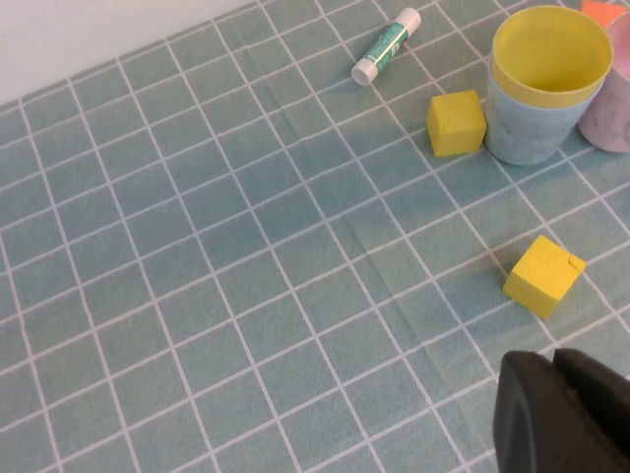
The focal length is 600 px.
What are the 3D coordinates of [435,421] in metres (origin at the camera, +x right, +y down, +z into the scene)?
(0.079, 0.118, 0.400)

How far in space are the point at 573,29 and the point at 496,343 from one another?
22.6 cm

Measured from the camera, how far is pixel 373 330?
1.414 ft

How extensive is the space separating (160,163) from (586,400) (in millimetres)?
466

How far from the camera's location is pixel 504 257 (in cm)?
44.8

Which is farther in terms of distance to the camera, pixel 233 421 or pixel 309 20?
pixel 309 20

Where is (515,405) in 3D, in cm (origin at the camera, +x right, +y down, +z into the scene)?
(3.4, 2.8, 10.4)

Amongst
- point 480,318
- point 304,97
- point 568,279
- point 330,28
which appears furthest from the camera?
point 330,28

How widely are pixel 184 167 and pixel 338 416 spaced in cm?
24.6

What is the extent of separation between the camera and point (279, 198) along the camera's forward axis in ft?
1.604

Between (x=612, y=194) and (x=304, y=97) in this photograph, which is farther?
(x=304, y=97)

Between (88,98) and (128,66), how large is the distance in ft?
0.160

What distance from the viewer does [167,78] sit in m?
0.560

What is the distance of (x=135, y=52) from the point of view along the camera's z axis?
579mm

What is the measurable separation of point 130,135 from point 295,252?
0.193 metres

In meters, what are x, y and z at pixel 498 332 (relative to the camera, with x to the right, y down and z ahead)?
(0.128, 0.062, 0.423)

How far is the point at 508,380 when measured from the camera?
10.9 centimetres

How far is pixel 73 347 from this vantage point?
0.446m

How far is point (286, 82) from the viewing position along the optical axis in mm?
546

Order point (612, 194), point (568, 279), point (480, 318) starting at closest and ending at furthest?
point (568, 279), point (480, 318), point (612, 194)

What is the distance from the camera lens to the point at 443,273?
44.7 centimetres

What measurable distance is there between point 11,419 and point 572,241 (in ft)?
1.394

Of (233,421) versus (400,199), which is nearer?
(233,421)
